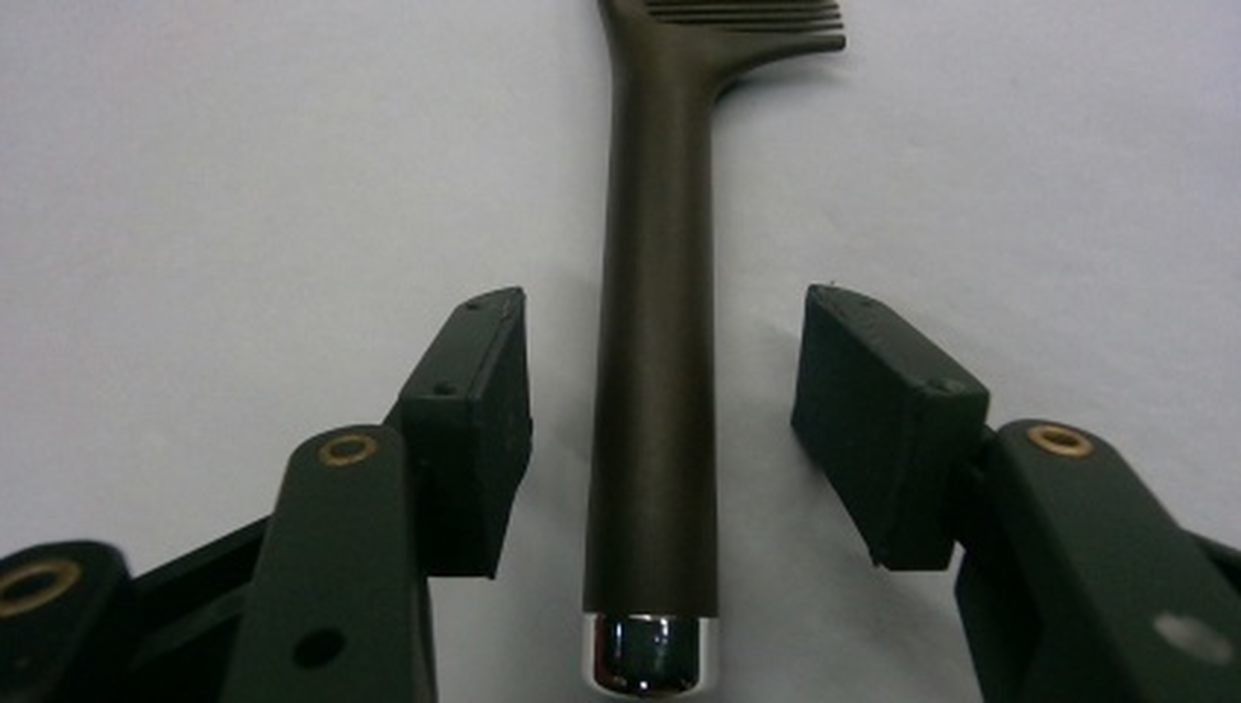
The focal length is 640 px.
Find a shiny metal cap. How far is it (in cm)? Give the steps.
Position in the image: (648, 660)
Endpoints: (586, 654), (715, 654)
Apparent span = 715 - 586 = 129 px
Physical span ~ 1.7 cm
Depth = focal length * physical span / apparent span = 640 * 1.7 / 129 = 8.4 cm
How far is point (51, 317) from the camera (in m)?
0.136
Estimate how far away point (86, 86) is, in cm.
15.7
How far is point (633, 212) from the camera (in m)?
0.107
